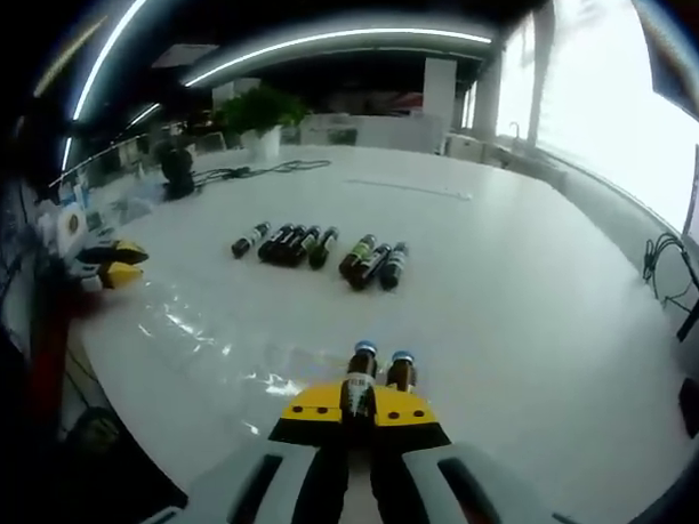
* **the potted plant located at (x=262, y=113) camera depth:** 73.5 centimetres.
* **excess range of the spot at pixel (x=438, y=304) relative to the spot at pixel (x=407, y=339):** 3.2 centimetres.
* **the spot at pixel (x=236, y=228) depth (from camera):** 34.8 centimetres.
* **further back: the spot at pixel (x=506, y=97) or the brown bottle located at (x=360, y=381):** The spot at pixel (x=506, y=97).
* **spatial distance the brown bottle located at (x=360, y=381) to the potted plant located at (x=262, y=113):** 94.1 centimetres.
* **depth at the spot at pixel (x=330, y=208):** 40.2 centimetres.
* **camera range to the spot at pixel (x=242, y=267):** 26.3 centimetres.
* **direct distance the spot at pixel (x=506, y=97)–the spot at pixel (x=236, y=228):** 404.3 centimetres.
